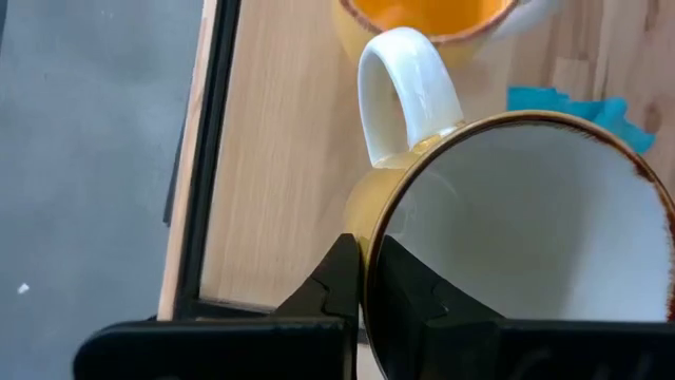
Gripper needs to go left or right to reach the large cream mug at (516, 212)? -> right
